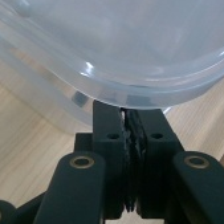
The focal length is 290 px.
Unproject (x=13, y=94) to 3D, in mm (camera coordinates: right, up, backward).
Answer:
(-75, 13, -218)

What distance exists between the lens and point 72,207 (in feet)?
0.198

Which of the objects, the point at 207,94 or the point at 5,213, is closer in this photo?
the point at 5,213

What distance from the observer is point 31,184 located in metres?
0.211

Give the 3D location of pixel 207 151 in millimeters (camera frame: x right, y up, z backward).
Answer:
(83, -35, -252)

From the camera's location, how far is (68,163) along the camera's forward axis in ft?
0.252

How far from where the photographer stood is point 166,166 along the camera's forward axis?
0.086m

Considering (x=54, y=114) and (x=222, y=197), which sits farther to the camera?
(x=54, y=114)

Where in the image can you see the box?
(118, 23)

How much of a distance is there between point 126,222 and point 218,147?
0.103 metres

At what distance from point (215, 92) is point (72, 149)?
13.8 centimetres

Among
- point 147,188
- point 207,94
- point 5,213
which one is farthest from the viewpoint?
point 207,94

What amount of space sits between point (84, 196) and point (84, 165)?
0.052 ft

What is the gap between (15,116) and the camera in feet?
0.707

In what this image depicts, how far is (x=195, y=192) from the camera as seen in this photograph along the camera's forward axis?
65mm

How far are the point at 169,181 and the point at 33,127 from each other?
0.156 meters

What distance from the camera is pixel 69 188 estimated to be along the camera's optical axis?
0.218ft

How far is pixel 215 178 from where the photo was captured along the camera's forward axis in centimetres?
7.1
